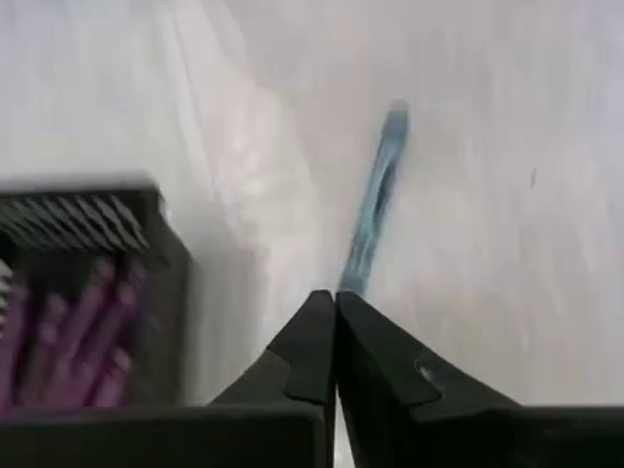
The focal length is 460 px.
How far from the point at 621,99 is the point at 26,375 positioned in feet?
0.842

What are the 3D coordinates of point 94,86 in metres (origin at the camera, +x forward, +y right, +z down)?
(0.232, -0.112, -0.076)

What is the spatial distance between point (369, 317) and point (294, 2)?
17.9cm

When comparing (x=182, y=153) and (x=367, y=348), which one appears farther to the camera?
(x=182, y=153)

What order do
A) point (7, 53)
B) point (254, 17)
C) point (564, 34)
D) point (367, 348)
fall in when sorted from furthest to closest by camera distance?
point (7, 53)
point (254, 17)
point (564, 34)
point (367, 348)

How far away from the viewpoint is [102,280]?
192mm

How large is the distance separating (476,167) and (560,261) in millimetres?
46

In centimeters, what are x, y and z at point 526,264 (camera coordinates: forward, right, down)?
(17.1, 7.7, 1.1)

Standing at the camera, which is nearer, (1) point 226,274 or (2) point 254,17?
(1) point 226,274

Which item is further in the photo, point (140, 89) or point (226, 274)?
point (140, 89)

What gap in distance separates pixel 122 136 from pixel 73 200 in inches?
2.92

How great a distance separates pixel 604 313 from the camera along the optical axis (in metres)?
0.162

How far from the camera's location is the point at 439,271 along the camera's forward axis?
176 mm

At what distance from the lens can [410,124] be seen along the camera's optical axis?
0.192m

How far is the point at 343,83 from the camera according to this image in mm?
202

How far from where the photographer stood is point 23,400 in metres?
0.180

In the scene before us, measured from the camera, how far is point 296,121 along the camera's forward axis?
7.99 inches

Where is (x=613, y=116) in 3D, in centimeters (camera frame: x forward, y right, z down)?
(17.6, 11.2, -4.4)

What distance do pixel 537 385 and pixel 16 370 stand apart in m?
0.200

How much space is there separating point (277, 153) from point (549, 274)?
0.116 meters

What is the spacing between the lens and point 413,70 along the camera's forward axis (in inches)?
7.75

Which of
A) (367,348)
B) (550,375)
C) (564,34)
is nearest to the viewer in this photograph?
(367,348)

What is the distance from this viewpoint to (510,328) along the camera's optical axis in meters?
0.167
